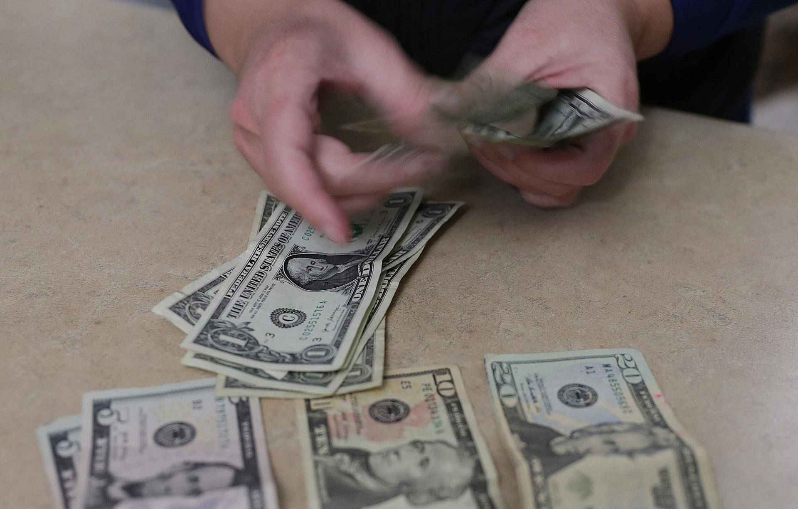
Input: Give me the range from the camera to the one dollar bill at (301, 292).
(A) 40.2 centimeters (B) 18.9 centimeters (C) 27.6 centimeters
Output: A
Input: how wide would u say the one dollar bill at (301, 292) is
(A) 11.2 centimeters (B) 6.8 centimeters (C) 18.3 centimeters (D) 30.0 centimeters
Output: B
